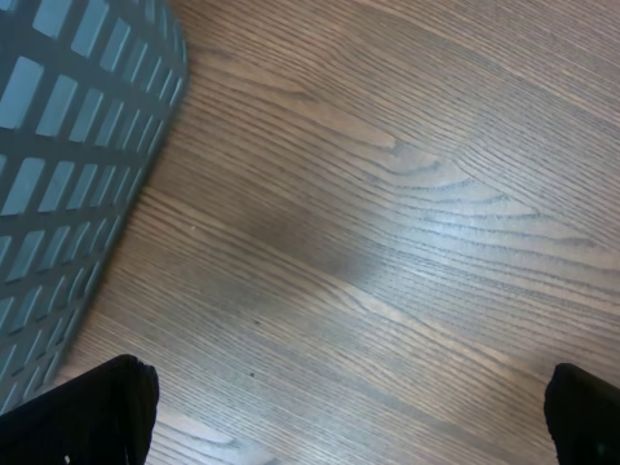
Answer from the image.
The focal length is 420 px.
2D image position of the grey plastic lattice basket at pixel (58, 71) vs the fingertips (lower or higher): Higher.
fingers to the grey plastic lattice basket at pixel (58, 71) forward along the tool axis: 0.11 metres.
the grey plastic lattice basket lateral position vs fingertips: 0.11 metres to the left.
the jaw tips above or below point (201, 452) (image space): Above.
